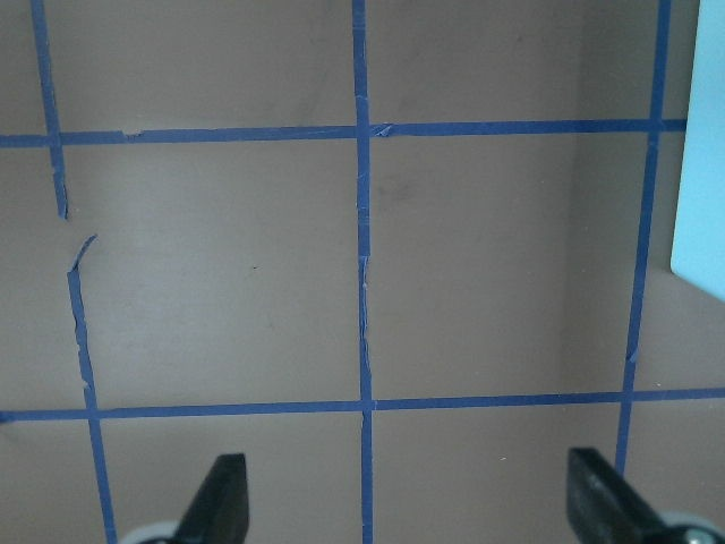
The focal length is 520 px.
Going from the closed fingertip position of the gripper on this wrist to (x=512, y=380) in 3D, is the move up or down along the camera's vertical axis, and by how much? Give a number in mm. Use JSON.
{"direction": "down", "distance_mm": 41}

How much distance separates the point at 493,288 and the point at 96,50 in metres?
0.370

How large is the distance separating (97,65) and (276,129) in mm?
144

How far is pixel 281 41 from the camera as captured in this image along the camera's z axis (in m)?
0.403

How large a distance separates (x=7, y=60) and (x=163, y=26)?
0.409 feet

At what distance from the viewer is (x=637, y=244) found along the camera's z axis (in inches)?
17.57

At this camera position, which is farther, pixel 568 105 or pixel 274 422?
pixel 274 422

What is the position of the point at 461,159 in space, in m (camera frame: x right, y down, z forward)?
(0.075, -0.089, 0.427)

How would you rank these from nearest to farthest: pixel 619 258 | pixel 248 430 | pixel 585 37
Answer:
pixel 585 37 < pixel 619 258 < pixel 248 430

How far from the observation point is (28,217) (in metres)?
0.428

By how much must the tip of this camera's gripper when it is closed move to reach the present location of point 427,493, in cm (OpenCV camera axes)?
(4.5, 15.4, 33.8)

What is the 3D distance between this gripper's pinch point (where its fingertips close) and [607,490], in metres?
0.059

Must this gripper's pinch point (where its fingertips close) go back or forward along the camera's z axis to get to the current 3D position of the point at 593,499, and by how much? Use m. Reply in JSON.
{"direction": "back", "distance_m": 0.031}

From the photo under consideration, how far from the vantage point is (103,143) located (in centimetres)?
41.7

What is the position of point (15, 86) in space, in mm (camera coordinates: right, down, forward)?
(-276, -142, 405)

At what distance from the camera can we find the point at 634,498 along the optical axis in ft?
0.382

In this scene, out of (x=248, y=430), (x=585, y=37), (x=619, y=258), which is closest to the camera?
(x=585, y=37)

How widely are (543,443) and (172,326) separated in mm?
353

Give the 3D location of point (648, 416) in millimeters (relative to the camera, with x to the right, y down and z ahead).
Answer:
(259, 137, 485)

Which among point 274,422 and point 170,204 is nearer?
point 170,204

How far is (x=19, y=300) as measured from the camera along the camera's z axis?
1.457 ft

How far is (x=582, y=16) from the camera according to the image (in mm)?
404

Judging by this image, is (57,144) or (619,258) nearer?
(57,144)

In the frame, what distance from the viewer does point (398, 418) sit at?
478 millimetres

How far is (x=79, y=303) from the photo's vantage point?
0.446 meters

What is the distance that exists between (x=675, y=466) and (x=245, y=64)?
0.530m

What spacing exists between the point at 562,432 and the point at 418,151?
11.43 inches
